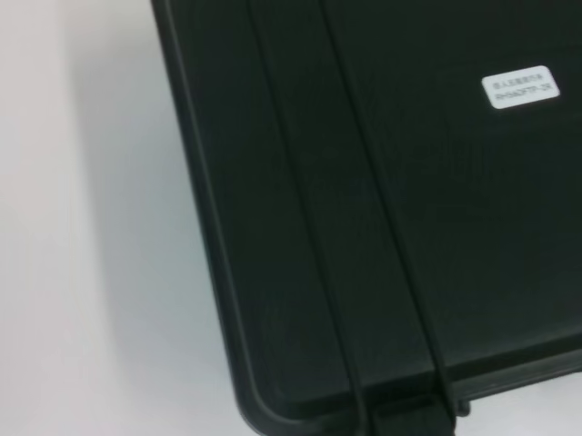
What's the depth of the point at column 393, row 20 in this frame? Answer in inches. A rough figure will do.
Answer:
Close to 9 inches.
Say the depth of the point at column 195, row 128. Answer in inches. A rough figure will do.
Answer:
8 inches.
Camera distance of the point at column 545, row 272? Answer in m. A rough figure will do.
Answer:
About 0.20 meters.
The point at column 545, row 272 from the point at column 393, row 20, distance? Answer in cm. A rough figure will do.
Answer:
12 centimeters
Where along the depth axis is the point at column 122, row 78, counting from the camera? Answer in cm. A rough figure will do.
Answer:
It's roughly 33 centimeters from the lens.
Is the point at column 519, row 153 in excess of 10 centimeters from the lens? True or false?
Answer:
true
